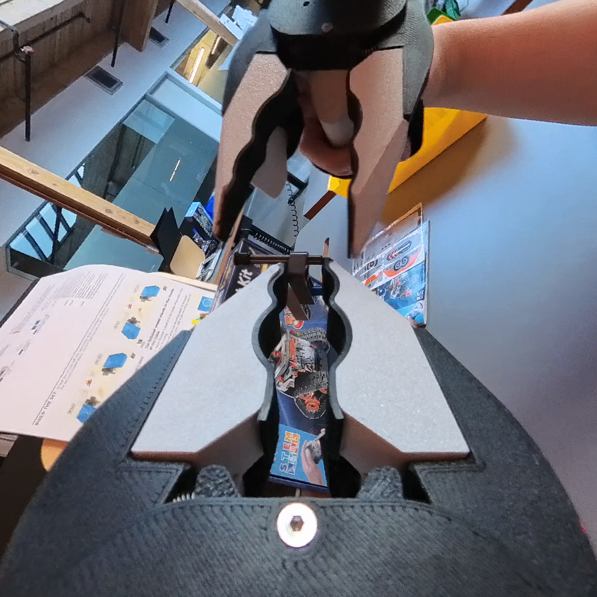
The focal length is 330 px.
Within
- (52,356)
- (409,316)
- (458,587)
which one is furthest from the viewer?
(52,356)

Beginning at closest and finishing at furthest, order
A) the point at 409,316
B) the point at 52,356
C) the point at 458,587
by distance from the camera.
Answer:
the point at 458,587 → the point at 409,316 → the point at 52,356

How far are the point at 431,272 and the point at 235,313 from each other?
421mm

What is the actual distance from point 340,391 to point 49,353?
1.831ft

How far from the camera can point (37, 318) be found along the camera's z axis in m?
0.55

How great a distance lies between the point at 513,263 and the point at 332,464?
342mm

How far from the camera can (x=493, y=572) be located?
4.5 centimetres

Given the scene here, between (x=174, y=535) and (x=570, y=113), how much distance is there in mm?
319

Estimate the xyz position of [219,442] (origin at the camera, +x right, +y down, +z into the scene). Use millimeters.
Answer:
(-16, 29, 67)

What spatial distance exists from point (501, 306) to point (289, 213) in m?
3.67

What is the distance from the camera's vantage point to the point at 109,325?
1.727ft

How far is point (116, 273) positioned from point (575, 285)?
638 mm

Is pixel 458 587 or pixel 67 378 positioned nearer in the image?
pixel 458 587

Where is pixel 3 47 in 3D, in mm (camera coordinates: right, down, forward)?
(-3314, -2838, 3791)

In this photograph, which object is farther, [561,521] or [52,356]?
[52,356]

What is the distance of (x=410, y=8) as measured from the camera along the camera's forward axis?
0.521 feet

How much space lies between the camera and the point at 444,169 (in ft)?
1.78

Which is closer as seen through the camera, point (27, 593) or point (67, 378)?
point (27, 593)

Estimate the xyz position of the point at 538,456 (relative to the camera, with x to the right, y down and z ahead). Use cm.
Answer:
(4.6, 3.0, 6.2)

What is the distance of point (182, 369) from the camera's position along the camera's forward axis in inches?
3.28

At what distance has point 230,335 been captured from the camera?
0.09 meters

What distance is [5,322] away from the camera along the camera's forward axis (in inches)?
23.15

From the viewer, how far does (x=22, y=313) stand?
23.04 inches
